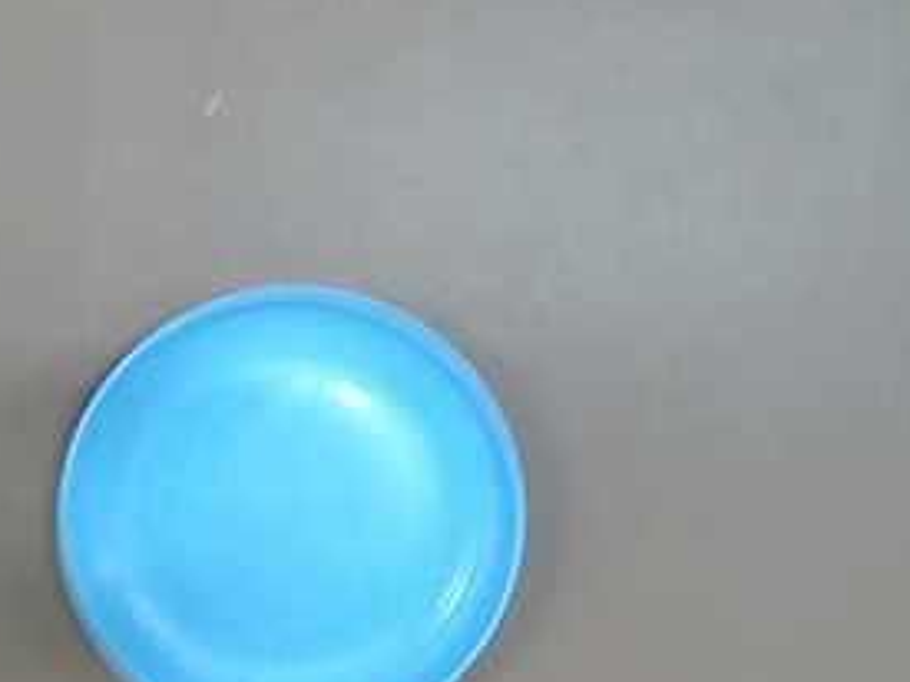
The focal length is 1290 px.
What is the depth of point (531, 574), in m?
0.566
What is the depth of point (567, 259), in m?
0.545
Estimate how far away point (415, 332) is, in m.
0.536
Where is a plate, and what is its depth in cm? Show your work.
Position in the image: (292, 485)
Edge pixels: (57, 518), (524, 518)
Span in the image = 524 - 57 = 467 px
Physical span ≈ 19.8 cm
Distance from the camera = focal length * physical span / span in the image = 1290 * 19.8 / 467 = 54.7 cm
